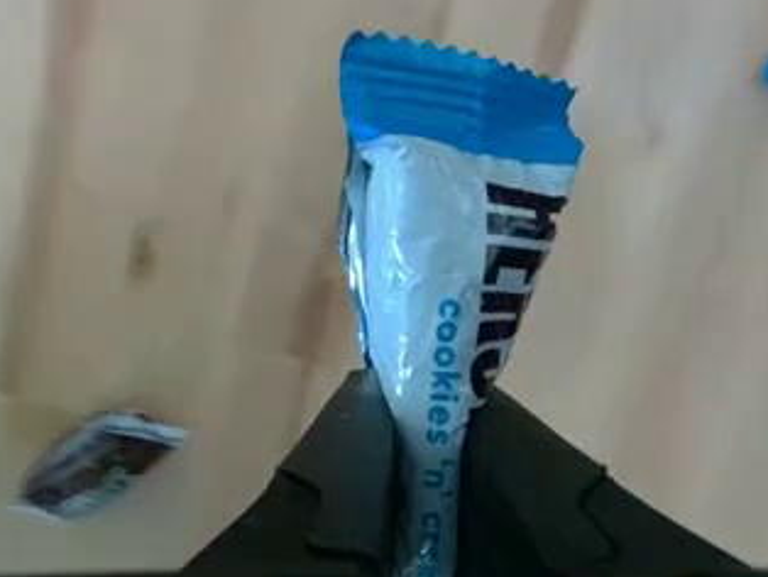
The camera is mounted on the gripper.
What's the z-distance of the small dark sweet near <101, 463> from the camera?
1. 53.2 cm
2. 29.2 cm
2
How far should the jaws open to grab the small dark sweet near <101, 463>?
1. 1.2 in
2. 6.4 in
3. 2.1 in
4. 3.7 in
1
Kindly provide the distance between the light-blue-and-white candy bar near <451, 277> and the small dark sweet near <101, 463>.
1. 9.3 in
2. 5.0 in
1
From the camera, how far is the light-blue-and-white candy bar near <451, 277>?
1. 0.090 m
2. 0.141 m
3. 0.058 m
1
